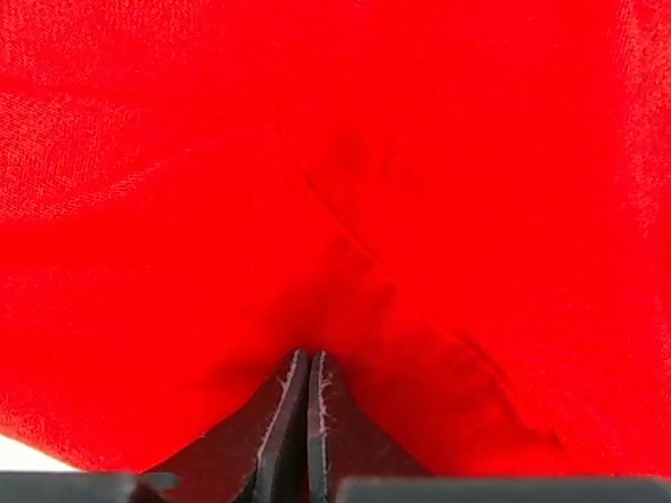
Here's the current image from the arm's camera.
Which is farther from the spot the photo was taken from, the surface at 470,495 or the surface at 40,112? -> surface at 40,112
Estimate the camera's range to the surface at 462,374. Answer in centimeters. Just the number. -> 13.2
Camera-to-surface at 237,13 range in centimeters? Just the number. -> 13.2
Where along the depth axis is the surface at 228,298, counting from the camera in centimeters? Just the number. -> 13.5
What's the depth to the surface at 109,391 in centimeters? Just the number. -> 13.6
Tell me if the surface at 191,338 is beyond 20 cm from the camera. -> nope
